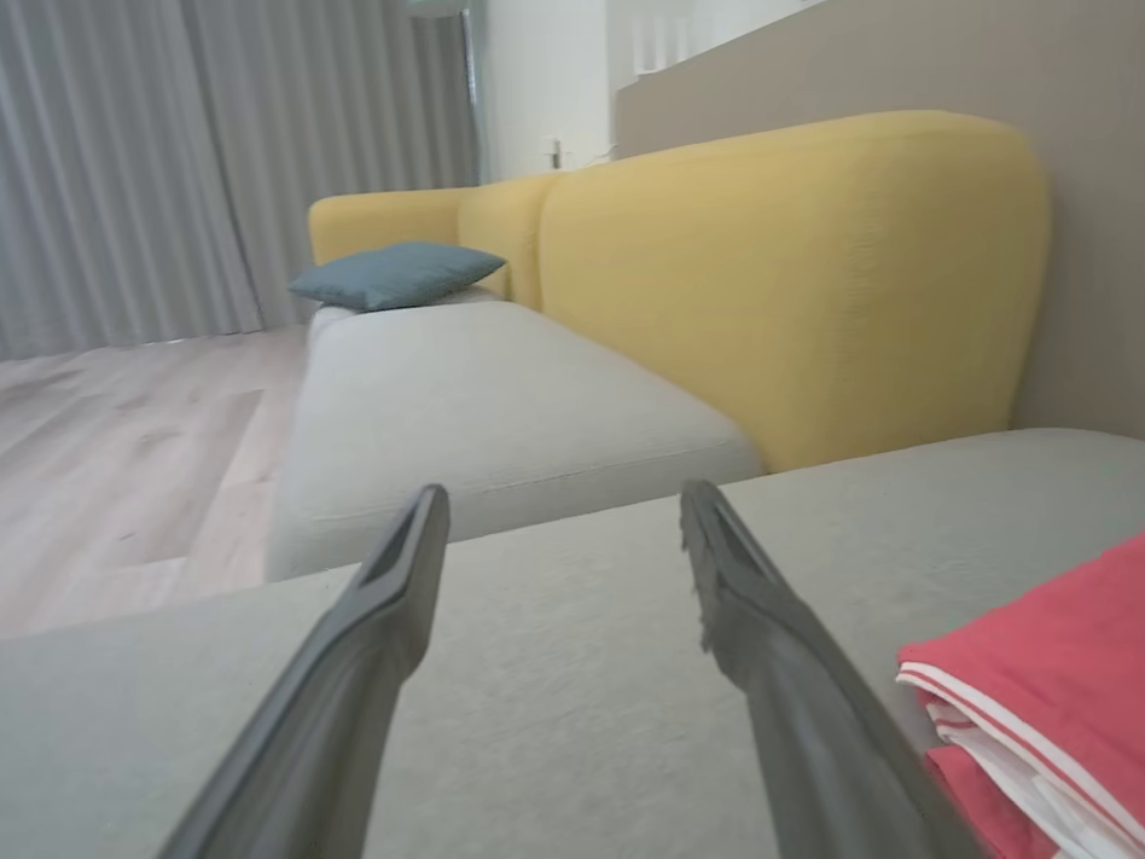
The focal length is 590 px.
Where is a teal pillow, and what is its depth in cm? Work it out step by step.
Position in the image: (396, 277)
Edges: (303, 295), (498, 256)
Size in the image = √((498 − 303)² + (295 − 256)²) = 199 px
Actual size ≈ 58.1 cm
Depth = focal length × actual size ÷ size in the image = 590 × 58.1 ÷ 199 = 172.3 cm
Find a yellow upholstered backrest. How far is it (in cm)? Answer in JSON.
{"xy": [798, 262], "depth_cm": 64.7}
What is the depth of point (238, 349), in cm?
292.9
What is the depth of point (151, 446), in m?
1.72
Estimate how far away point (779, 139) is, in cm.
72.8
